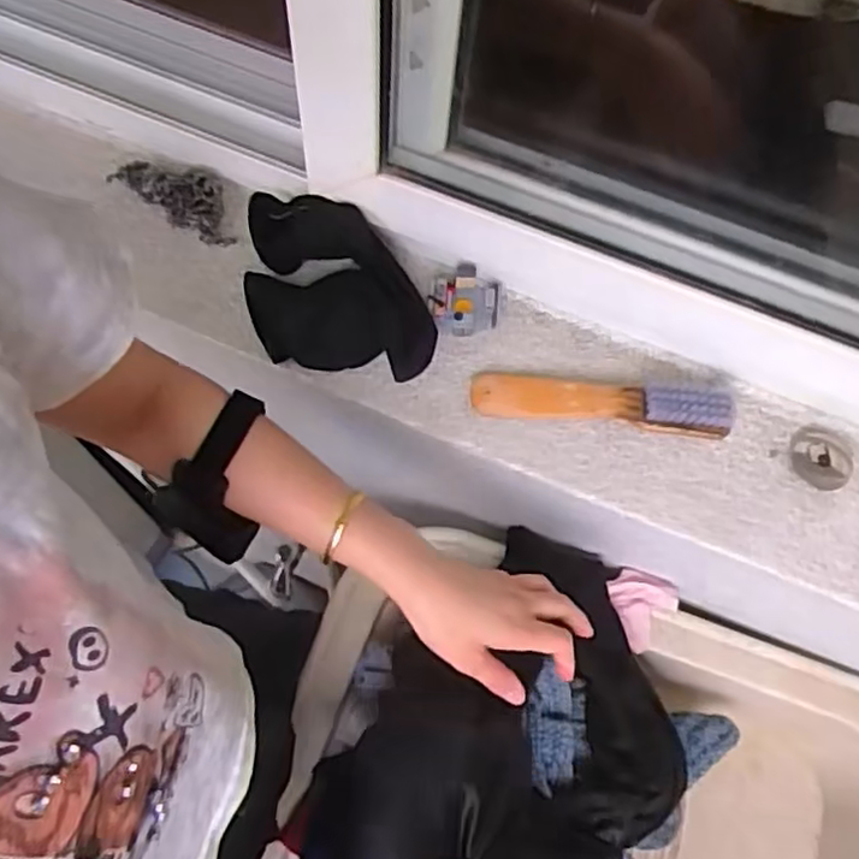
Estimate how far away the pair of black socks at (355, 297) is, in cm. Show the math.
Opposite edges: (246, 304), (427, 304)
Real span across the view ≈ 14.6 cm
Span in pixels = 427 - 246 = 181 px
Focal length ≈ 790 px
Depth = focal length · real span / span in pixels = 790 · 14.6 / 181 = 63.7 cm
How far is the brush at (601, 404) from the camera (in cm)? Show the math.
Opposite edges: (470, 390), (734, 416)
Real span across the view ≈ 21.0 cm
Span in pixels = √((734 - 470)² + (416 - 390)²) = 265 px
Depth = focal length · real span / span in pixels = 790 · 21.0 / 265 = 62.6 cm
